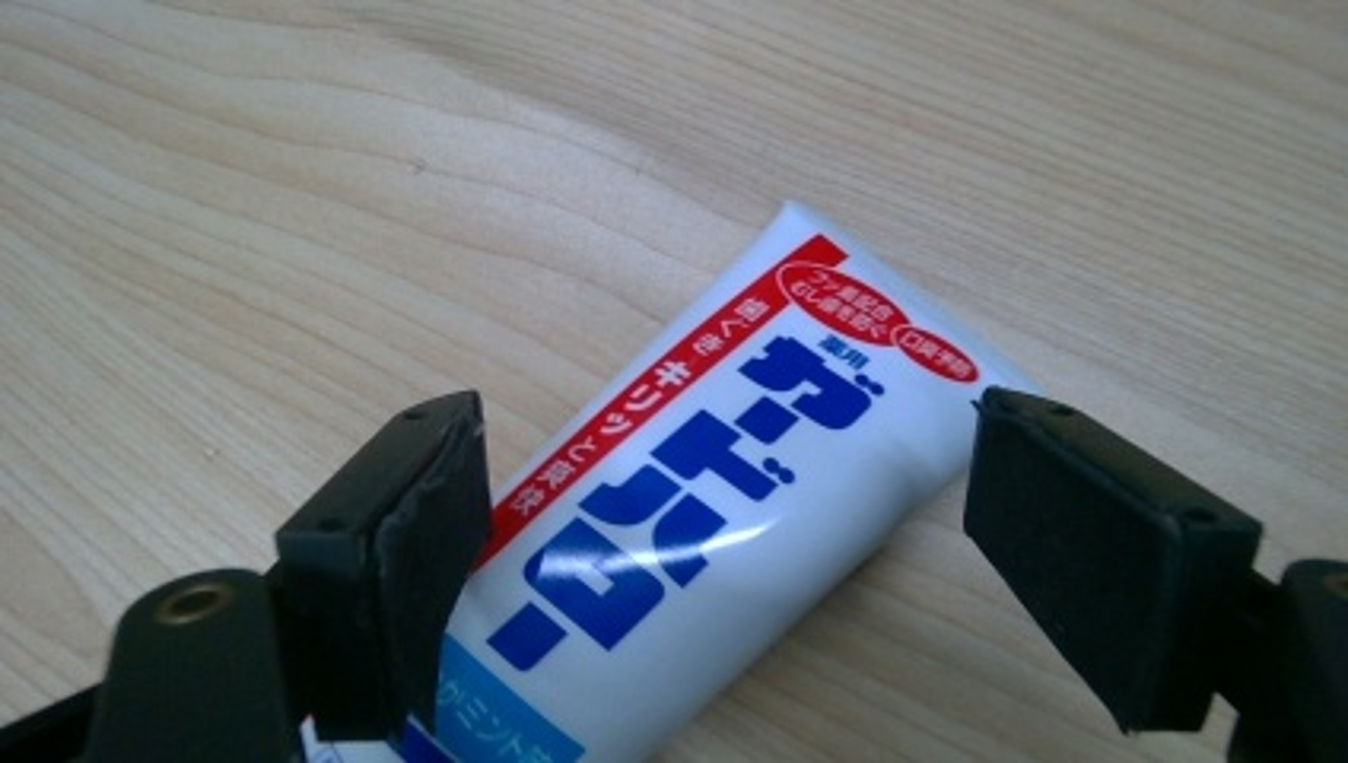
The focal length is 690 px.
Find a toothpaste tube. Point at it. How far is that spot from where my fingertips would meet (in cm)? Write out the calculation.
Where the fingertips would meet: pixel (727, 421), depth ~ 11.2 cm
Toothpaste tube: pixel (726, 481), depth ~ 10.6 cm
Ahead = object depth - fingertip depth = 10.6 - 11.2 = -0.6 cm
Right of the fingertips ~ -0.1 cm
Down from the fingertips ~ 0.9 cm
Straight-line distance = sqrt(ahead**2 + right**2 + down**2) = sqrt((-0.6)**2 + (-0.1)**2 + 0.9**2) = 1.1 cm
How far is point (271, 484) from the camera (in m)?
0.137
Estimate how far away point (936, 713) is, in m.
0.118
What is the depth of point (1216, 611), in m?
0.064
